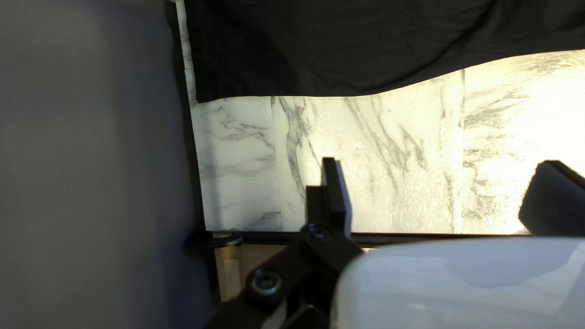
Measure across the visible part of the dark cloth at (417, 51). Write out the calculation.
Real size ≈ 56.1 cm
Opposite edges: (192, 51), (555, 51)
Apparent size = 555 - 192 = 363 px
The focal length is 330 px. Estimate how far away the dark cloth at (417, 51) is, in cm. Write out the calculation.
Distance = focal length · real size / apparent size = 330 · 56.1 / 363 = 51.0 cm
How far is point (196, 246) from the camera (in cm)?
62.4
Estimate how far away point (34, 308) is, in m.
0.365
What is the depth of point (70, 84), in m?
0.407
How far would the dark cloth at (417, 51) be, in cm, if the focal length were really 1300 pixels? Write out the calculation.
Distance = focal length · real size / apparent size = 1300 · 56.1 / 363 = 200.9 cm
